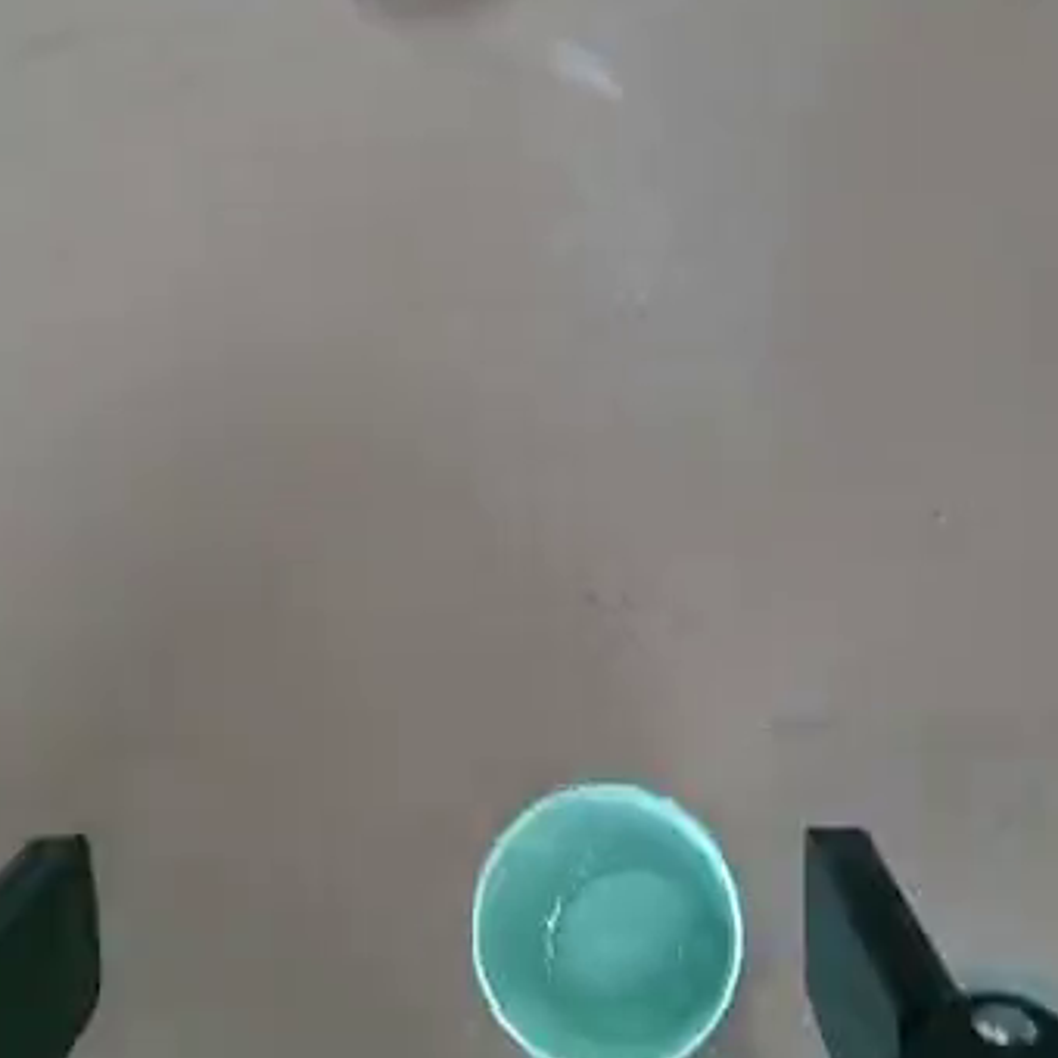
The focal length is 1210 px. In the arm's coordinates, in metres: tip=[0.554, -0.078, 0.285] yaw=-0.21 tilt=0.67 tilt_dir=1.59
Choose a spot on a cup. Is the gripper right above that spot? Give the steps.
Cup: pixel (608, 928)
Going straight down, the gripper lands at: (653, 1002)
Offset right in the picture: about -0.015 m
Offset up in the picture: about 0.023 m
Picture right, in the arm's axes = (cos(yaw), sin(yaw)) = (cos(-0.21), sin(-0.21)) = (0.978, -0.208)
Picture up, in the arm's axes = (-sin(yaw), cos(yaw)) = (0.208, 0.978)
Move = offset right * picture right + offset up * picture up = -0.015 * (0.978, -0.208) + 0.023 * (0.208, 0.978) = (-0.010, 0.026) m
Target = tip + move = (0.554, -0.078) + (-0.010, 0.026) = (0.544, -0.052) m
Length of the move = sqrt((-0.010)^2 + 0.026^2) = 0.028 m
Lined up (within 0.02 m)? 0.028 >= 0.02, so no
